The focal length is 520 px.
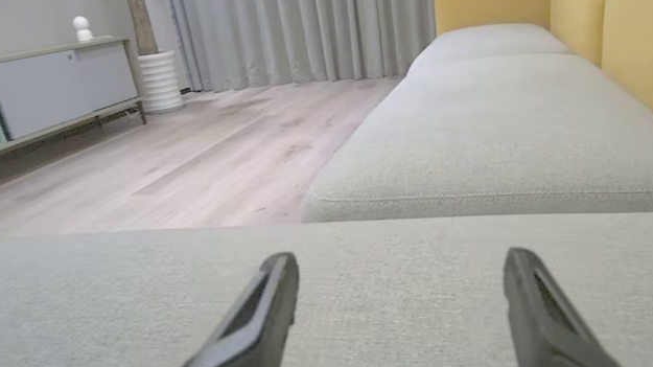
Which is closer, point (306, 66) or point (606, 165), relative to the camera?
point (606, 165)

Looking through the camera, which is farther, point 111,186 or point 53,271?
point 111,186

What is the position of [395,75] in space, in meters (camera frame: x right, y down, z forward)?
(0.501, -0.772, 3.744)

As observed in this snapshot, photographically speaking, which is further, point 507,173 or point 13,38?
point 13,38

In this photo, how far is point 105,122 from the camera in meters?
3.455

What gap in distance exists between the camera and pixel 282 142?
2349mm

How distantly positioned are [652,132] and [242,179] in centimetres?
147.1

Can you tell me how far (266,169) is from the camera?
200.7 centimetres

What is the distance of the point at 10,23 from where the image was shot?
282.6 centimetres

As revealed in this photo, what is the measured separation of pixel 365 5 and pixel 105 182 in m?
2.260

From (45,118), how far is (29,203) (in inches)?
25.03

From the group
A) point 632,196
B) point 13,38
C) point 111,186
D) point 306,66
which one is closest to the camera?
point 632,196

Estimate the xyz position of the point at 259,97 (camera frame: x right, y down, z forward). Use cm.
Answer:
(-43.7, -56.9, 360.2)

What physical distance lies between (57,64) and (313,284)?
2.635 metres

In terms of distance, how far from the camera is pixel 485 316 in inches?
11.83

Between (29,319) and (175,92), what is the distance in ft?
10.782

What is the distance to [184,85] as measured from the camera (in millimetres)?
4264

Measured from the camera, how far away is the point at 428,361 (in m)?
0.273

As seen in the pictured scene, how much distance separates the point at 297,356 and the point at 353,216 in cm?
37.8

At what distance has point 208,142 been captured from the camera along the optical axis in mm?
2543

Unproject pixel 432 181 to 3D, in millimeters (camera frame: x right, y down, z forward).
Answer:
(136, -3, 653)

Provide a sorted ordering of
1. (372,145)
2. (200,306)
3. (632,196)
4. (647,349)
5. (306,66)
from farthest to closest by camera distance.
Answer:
(306,66) → (372,145) → (632,196) → (200,306) → (647,349)

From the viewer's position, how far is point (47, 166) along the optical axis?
256.3 cm
